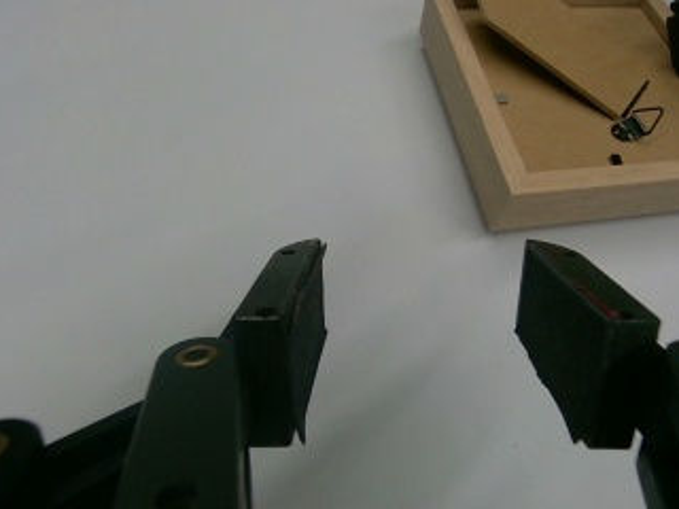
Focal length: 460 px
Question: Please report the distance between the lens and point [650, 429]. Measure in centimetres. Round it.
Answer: 7

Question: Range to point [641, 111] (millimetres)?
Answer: 182

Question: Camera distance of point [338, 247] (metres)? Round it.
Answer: 0.17

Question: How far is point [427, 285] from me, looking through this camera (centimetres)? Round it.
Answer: 17

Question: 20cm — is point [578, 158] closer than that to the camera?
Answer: Yes

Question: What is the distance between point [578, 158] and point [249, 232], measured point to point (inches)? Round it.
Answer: 5

